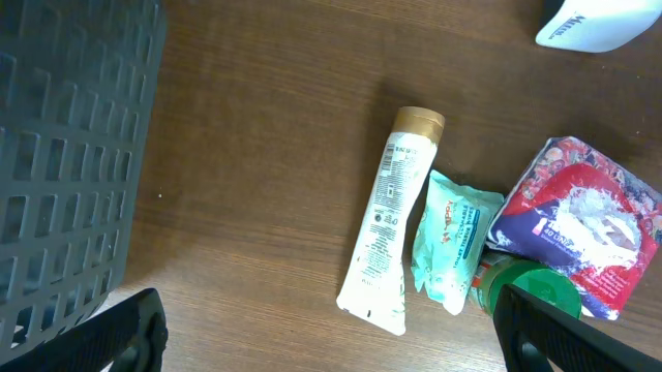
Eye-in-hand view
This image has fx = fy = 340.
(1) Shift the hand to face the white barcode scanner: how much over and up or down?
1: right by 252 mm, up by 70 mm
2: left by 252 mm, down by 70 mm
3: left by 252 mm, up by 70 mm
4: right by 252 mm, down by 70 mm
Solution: 1: right by 252 mm, up by 70 mm
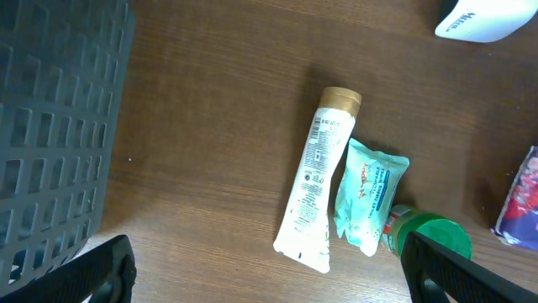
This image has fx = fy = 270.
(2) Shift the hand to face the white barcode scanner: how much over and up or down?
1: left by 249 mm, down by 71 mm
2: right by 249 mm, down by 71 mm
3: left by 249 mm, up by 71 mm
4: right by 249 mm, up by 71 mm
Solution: 4: right by 249 mm, up by 71 mm
